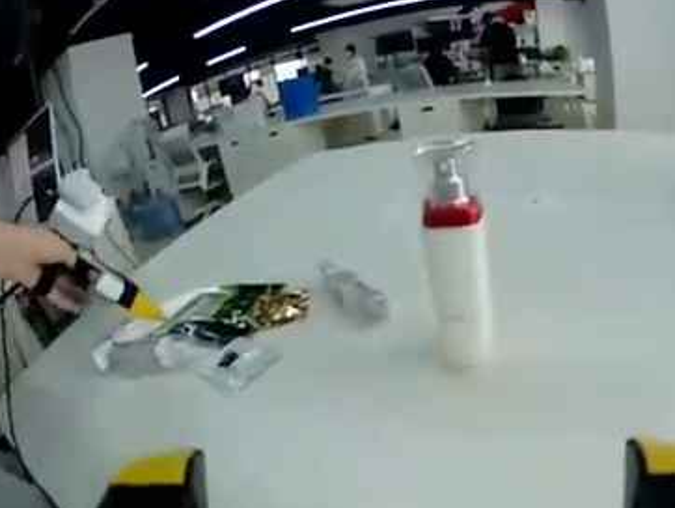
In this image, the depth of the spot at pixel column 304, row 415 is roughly 28.1cm.
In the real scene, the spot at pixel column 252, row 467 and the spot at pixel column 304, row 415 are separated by 5.9cm, point to point.
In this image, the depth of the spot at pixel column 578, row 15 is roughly 396.2cm.
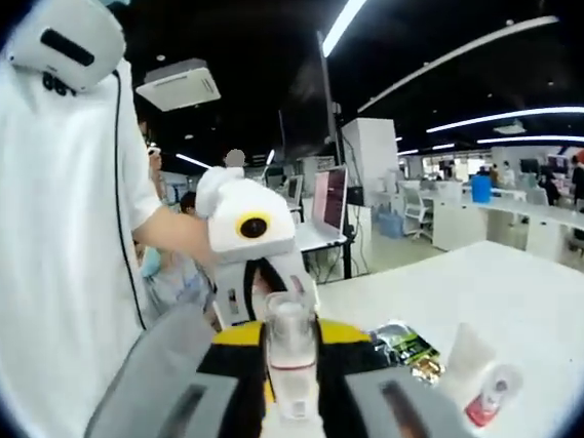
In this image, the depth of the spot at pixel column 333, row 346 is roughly 8.4cm.
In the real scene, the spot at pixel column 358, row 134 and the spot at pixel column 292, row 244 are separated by 469.8cm, point to point.
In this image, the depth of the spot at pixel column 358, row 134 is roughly 426.5cm.
